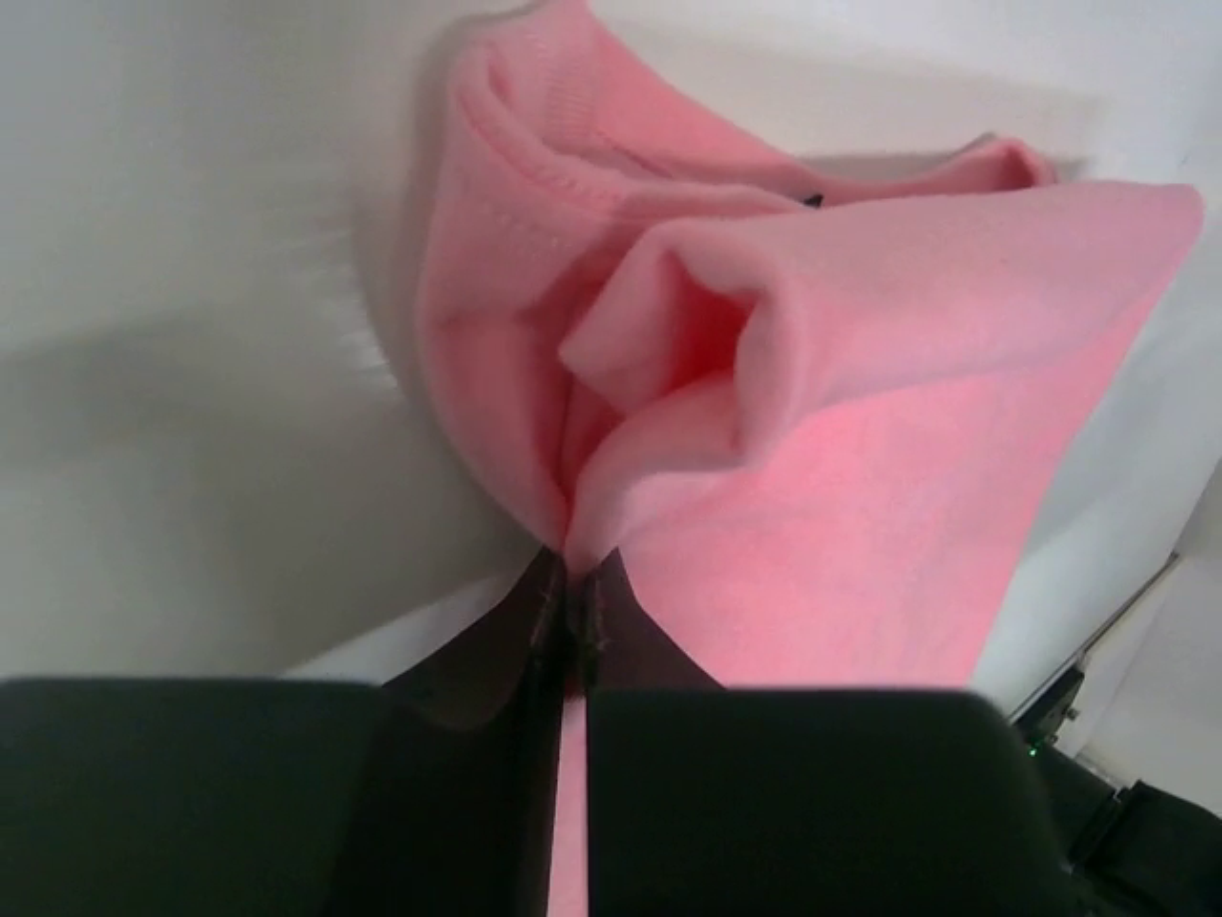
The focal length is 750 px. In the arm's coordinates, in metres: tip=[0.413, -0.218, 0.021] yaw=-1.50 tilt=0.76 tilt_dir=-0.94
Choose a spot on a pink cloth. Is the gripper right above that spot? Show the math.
Pink cloth: at (736, 383)
Where the gripper would land: (563, 536)
Error right in the picture ≈ 0.016 m
Error up in the picture ≈ 0.039 m
Picture right, in the arm's axes = (cos(yaw), sin(yaw)) = (cos(-1.50), sin(-1.50)) = (0.071, -0.997)
Picture up, in the arm's axes = (-sin(yaw), cos(yaw)) = (0.997, 0.071)
Move = error right * picture right + error up * picture up = 0.016 * (0.071, -0.997) + 0.039 * (0.997, 0.071) = (0.040, -0.013) m
Goal = tip + move = (0.413, -0.218) + (0.040, -0.013) = (0.453, -0.231) m
Distance to move = sqrt(0.040^2 + (-0.013)^2) = 0.042 m
Lined up (within 0.02 m)? 0.042 >= 0.02, so no
